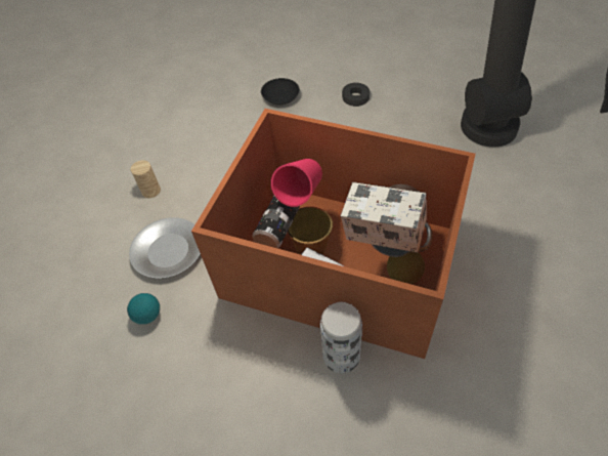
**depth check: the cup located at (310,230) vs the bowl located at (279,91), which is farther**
The bowl, by depth.

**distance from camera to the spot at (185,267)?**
About 1.04 m.

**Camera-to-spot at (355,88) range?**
That's 1.33 m.

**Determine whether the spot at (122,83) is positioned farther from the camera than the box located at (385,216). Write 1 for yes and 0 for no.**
1

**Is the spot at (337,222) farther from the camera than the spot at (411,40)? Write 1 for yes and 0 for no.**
0

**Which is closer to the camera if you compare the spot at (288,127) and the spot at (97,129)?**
The nearer one is the spot at (288,127).

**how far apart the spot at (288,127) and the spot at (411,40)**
0.66 m

